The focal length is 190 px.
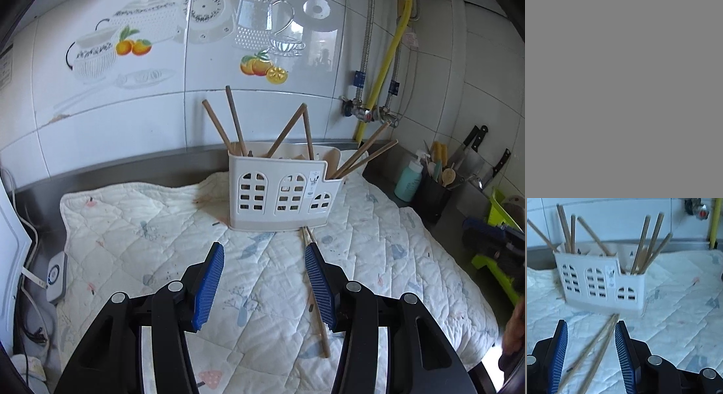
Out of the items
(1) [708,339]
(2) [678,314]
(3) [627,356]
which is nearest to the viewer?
(3) [627,356]

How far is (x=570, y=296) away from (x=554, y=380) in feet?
1.190

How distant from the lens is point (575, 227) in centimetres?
45.0

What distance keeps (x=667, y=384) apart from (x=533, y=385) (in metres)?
0.054

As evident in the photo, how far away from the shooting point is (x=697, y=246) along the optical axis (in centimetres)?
45.6

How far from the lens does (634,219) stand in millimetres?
441

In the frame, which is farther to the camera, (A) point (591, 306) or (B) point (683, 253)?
(B) point (683, 253)

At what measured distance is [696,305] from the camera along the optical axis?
16.84 inches

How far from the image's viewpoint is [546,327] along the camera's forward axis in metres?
0.377

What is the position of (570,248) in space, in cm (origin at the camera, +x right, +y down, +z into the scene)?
(-12.0, -10.6, 39.0)

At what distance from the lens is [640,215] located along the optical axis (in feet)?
1.427

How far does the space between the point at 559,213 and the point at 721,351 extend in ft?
1.449

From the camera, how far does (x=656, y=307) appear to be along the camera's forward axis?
0.430 meters

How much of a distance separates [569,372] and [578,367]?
0.060ft

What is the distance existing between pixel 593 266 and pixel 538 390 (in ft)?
0.993

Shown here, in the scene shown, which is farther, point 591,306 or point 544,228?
point 544,228

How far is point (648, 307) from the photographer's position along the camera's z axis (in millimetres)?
430

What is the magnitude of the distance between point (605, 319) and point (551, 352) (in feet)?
1.041

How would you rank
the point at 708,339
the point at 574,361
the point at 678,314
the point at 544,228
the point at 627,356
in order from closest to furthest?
the point at 627,356, the point at 574,361, the point at 708,339, the point at 678,314, the point at 544,228

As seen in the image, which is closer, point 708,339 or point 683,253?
point 708,339

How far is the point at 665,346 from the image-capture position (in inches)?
13.35

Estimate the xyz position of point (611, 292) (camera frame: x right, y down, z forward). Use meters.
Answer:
(-0.028, -0.008, 0.377)

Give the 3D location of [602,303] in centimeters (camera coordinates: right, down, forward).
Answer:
(-4.9, 1.6, 40.1)
